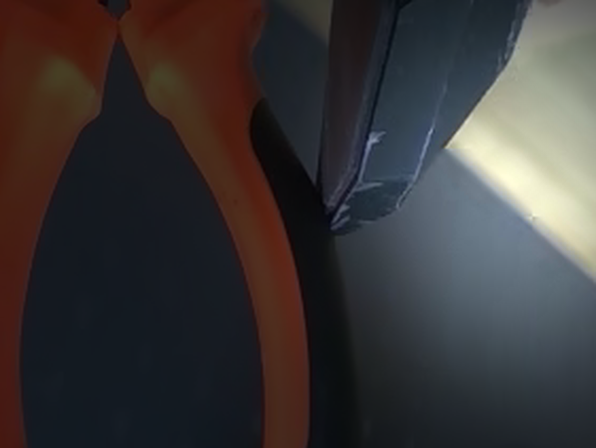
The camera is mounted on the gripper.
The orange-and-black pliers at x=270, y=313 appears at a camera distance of 0.129 m.
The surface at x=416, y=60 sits 0.099 m from the camera.
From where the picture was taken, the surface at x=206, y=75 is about 0.129 m away.
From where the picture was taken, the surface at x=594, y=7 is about 0.358 m away.
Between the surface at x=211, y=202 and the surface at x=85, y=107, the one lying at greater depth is the surface at x=211, y=202.
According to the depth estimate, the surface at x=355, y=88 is 0.108 m from the camera.
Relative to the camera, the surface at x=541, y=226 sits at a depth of 0.454 m.
